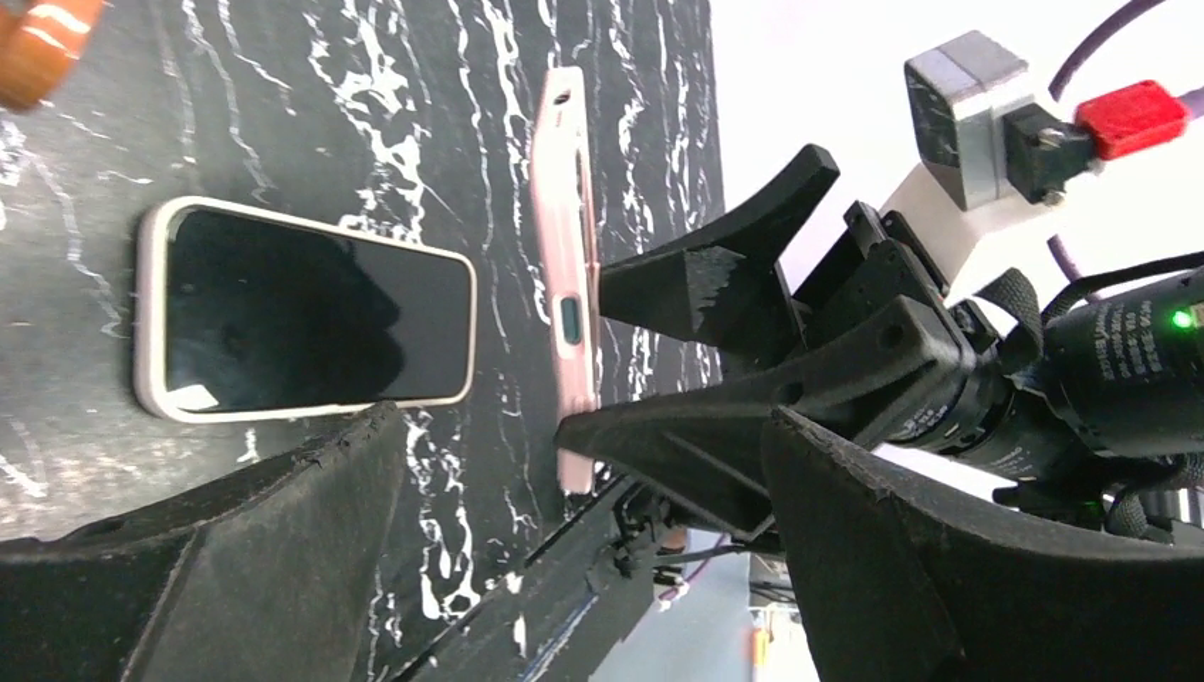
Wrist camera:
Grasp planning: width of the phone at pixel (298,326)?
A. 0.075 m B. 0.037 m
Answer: A
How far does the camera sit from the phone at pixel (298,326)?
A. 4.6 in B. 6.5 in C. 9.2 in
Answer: C
